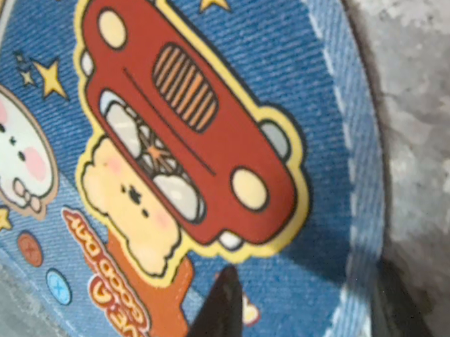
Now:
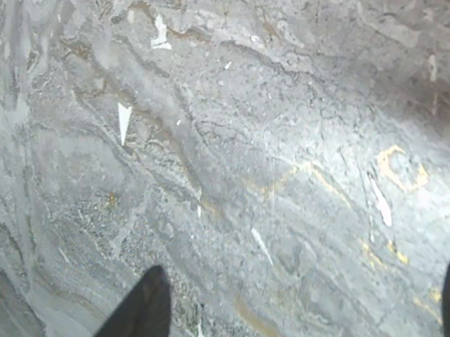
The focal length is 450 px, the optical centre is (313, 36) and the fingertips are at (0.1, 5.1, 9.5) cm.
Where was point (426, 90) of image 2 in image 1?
[437, 203]
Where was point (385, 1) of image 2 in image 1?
[383, 76]
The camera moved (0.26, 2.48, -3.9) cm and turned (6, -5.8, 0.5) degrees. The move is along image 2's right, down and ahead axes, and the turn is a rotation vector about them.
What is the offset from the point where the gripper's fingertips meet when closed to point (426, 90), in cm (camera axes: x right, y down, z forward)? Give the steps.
Match in image 1: (437, 203)
Lens distortion: small
Without the rotation = (437, 203) rotated by (-6, 5.8, -0.5) degrees = (497, 265)
Disparity in y = 265 - 90 = 175 px
Pixels from centre = 265 - 36 = 229 px
Depth = (focal length * move down - pixels from centre * move ahead) / disparity = (450 * 2.48 - 229 * (-3.9)) / 175 = (1116 - (-893.1)) / 175 = 2009.1 / 175 = 11.5 cm
Right of the camera = (x - centre x) * depth / focal length = (426 - 313) * 11.5 / 450 = 2.9 cm
Down from the camera = (y - centre y) * depth / focal length = (90 - 36) * 11.5 / 450 = 1.4 cm
From the fingertips = (right, down, depth) - fingertips = (2.9, 1.4, 11.5) - (0.1, 5.1, 9.5) = (2.8, -3.7, 2.0) cm
If I closed now, would that point be between the fingertips? no
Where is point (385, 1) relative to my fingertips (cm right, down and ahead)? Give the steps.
Match in image 1: (383, 76)
Lens distortion: small
Without the rotation = (383, 76) rotated by (-6, 5.8, -0.5) degrees = (433, 125)
Disparity in y = 125 - 1 = 124 px
Pixels from centre = 125 - 36 = 89 px
Depth = (focal length * move down - pixels from centre * move ahead) / disparity = (450 * 2.48 - 89 * (-3.9)) / 124 = (1116 - (-347.1)) / 124 = 1463.1 / 124 = 11.8 cm
Right of the camera = (x - centre x) * depth / focal length = (385 - 313) * 11.8 / 450 = 1.9 cm
Down from the camera = (y - centre y) * depth / focal length = (1 - 36) * 11.8 / 450 = -0.9 cm
From the fingertips = (right, down, depth) - fingertips = (1.9, -0.9, 11.8) - (0.1, 5.1, 9.5) = (1.8, -6.0, 2.3) cm
If I closed now, would that point be between the fingertips? no
